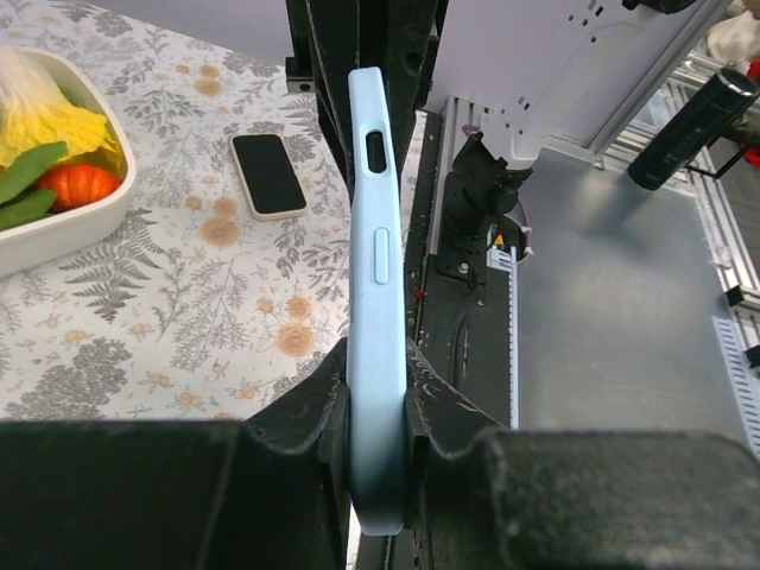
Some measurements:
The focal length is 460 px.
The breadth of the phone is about 72 mm.
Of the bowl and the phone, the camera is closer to the bowl.
